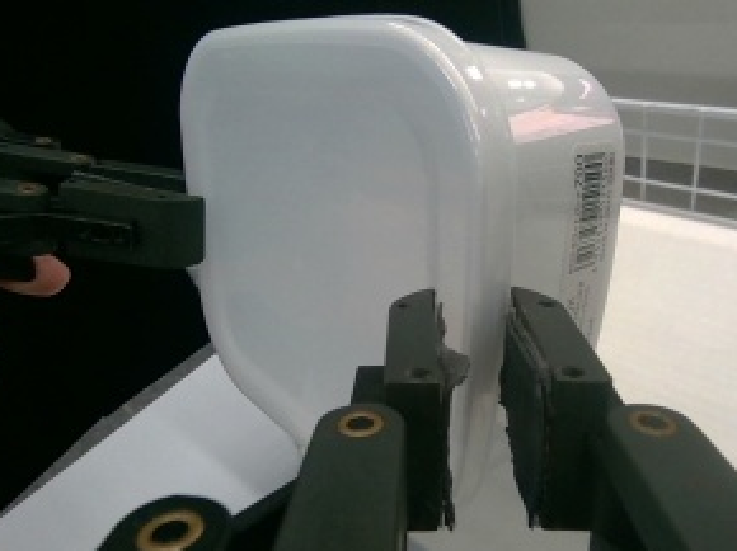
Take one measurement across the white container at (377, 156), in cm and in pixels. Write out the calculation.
Actual size ≈ 13.7 cm
Edges: (188, 185), (600, 304)
Size in the image = √((600 - 188)² + (304 - 185)²) = 429 px
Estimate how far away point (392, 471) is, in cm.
6.0
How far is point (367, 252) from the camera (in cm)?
14.5
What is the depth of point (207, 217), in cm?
18.4
